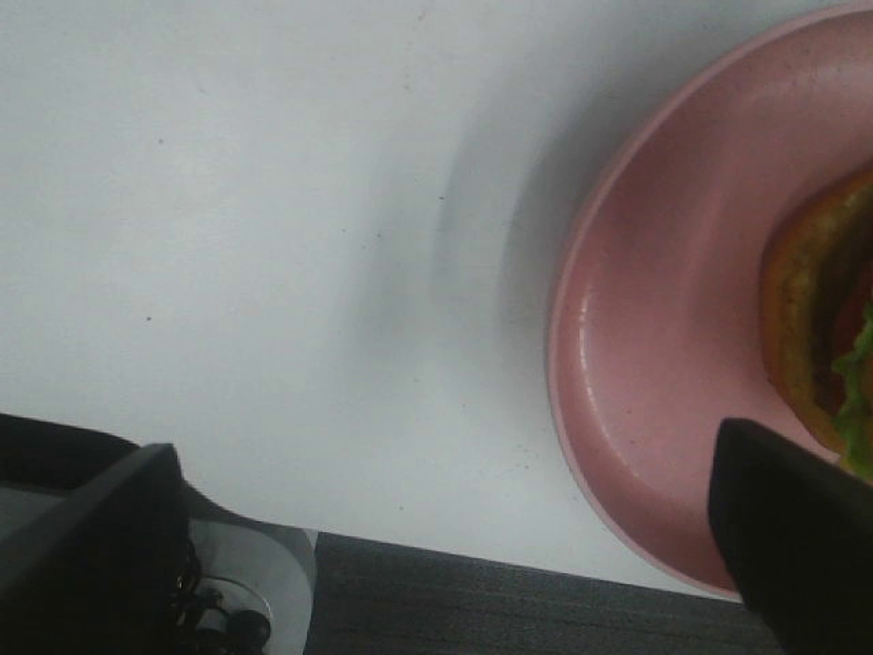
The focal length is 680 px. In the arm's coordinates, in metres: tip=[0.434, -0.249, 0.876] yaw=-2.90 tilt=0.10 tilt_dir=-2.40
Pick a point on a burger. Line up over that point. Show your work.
Burger: pixel (817, 321)
Where the gripper would land: (398, 287)
Error right in the picture ~ 0.141 m
Error up in the picture ~ -0.010 m
Picture right, in the arm's axes = (cos(yaw), sin(yaw)) = (cos(-2.90), sin(-2.90)) = (-0.971, -0.239)
Picture up, in the arm's axes = (-sin(yaw), cos(yaw)) = (0.239, -0.971)
Move = error right * picture right + error up * picture up = 0.141 * (-0.971, -0.239) + (-0.010) * (0.239, -0.971) = (-0.139, -0.024) m
Goal = tip + move = (0.434, -0.249) + (-0.139, -0.024) = (0.295, -0.273) m
Distance to move = sqrt((-0.139)**2 + (-0.024)**2) = 0.141 m
Lined up to begin with (within 0.02 m)? 0.141 >= 0.02, so no
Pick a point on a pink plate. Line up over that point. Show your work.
Pink plate: pixel (655, 370)
Where the gripper would land: (398, 287)
Error right in the picture ~ 0.092 m
Error up in the picture ~ -0.032 m
Picture right, in the arm's axes = (cos(yaw), sin(yaw)) = (cos(-2.90), sin(-2.90)) = (-0.971, -0.239)
Picture up, in the arm's axes = (-sin(yaw), cos(yaw)) = (0.239, -0.971)
Move = error right * picture right + error up * picture up = 0.092 * (-0.971, -0.239) + (-0.032) * (0.239, -0.971) = (-0.097, 0.009) m
Goal = tip + move = (0.434, -0.249) + (-0.097, 0.009) = (0.337, -0.240) m
Distance to move = sqrt((-0.097)**2 + 0.009**2) = 0.097 m
Lined up to begin with (within 0.02 m)? 0.097 >= 0.02, so no
